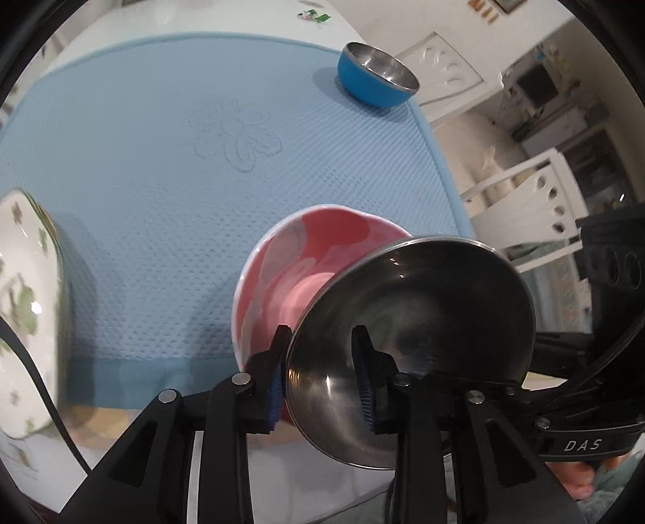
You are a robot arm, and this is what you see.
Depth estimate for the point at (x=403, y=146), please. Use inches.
Approx. 11.5 in

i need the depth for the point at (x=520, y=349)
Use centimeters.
Approx. 9.8 cm

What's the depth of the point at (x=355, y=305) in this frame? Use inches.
Approx. 5.2 in

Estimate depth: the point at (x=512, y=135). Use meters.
Approx. 2.869 m

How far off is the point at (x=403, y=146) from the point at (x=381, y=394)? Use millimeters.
Approx. 316 mm

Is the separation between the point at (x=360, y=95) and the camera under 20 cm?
No

